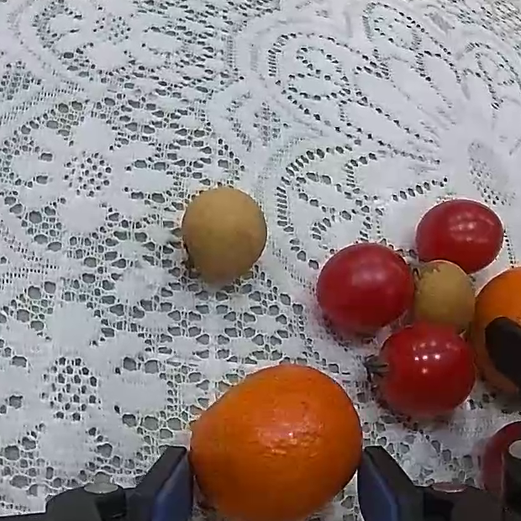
1. Reading the image from its right edge, does the red fruit at pixel (421, 372) come later than the orange at pixel (276, 448)?
No.
2. Which of the orange at pixel (276, 448) or the red tomato at pixel (458, 232) sits with a smaller gap to the image's upper border?
The red tomato.
3. Knock the orange at pixel (276, 448) into the red fruit at pixel (421, 372): which way does the red fruit at pixel (421, 372) go on camera, right or left?
Right.
4. Want the red tomato at pixel (458, 232) farther from the image centre? Push it from which side, right or left?
Left.
